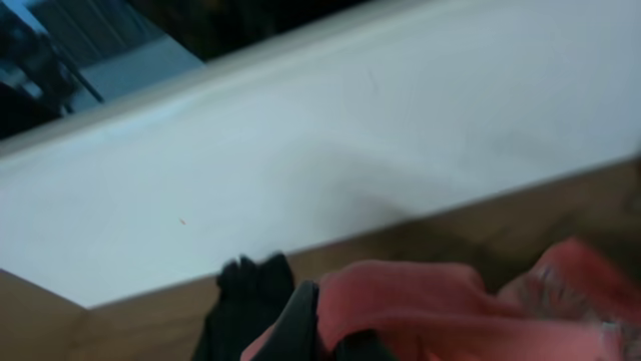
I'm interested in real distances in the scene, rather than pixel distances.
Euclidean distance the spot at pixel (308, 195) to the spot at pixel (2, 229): 49 centimeters
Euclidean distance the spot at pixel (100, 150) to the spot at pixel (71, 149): 4 centimeters
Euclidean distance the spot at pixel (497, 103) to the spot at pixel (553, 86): 8 centimeters
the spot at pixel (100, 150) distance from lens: 43 centimeters
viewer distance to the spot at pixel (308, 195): 54 centimeters
